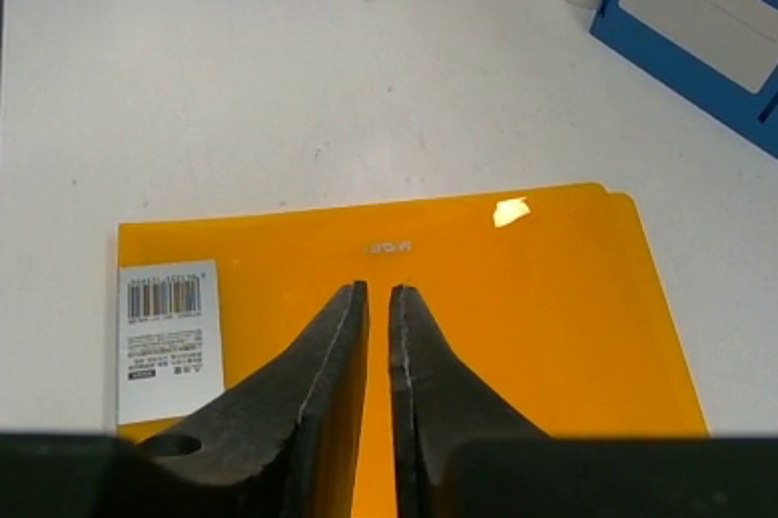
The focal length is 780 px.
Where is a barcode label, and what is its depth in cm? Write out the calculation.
Location: (168, 321)
Edge pixels: (118, 345), (220, 339)
Size in the image = sqrt((220 - 118)^2 + (345 - 339)^2) = 102 px
Physical size: about 4.3 cm
Depth = focal length * physical size / size in the image = 780 * 4.3 / 102 = 32.9 cm
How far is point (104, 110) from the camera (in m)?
0.40
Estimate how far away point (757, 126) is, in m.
0.41
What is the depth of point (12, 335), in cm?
34.0
